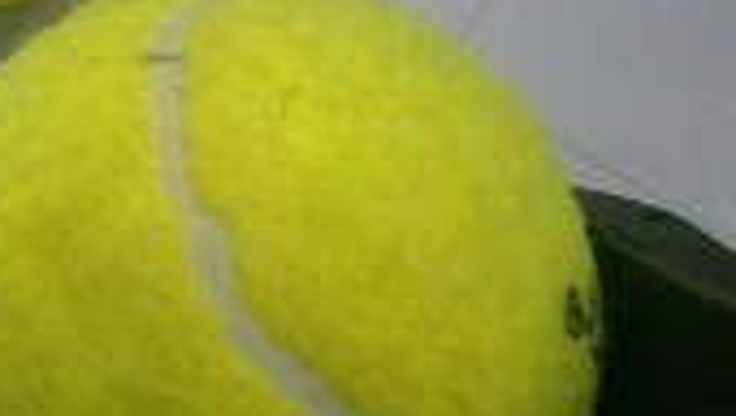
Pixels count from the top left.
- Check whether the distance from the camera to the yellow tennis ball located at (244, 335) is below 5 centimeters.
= nope
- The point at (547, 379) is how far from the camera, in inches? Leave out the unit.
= 3.3
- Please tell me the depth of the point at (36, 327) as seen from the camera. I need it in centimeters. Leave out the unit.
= 7.1
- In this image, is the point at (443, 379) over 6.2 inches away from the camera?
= nope
